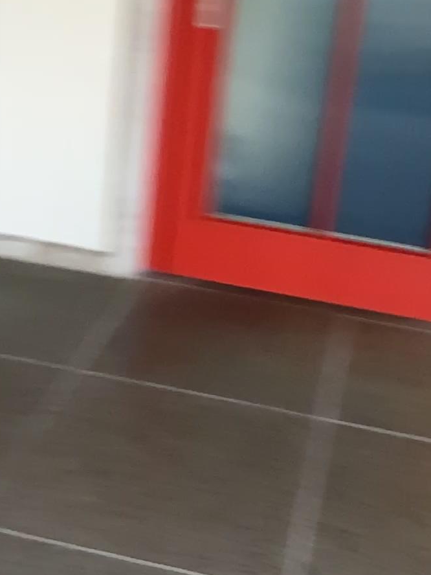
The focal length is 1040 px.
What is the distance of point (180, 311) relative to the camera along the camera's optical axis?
3.29 metres

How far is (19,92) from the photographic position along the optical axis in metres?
3.31

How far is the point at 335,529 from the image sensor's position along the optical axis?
236 centimetres

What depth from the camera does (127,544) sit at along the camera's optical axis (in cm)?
225

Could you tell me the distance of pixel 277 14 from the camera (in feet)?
13.0

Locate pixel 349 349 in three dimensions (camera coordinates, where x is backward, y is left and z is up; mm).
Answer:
(-3155, -402, -183)

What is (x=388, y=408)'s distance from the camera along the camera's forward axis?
9.38 feet

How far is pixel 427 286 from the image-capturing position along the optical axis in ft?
10.9

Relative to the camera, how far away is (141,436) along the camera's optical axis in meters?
2.61

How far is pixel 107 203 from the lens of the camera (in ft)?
11.1

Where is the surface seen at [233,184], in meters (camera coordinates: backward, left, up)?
(-4.24, -0.07, 0.42)

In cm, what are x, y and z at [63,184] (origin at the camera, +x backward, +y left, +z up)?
(-340, 50, 34)
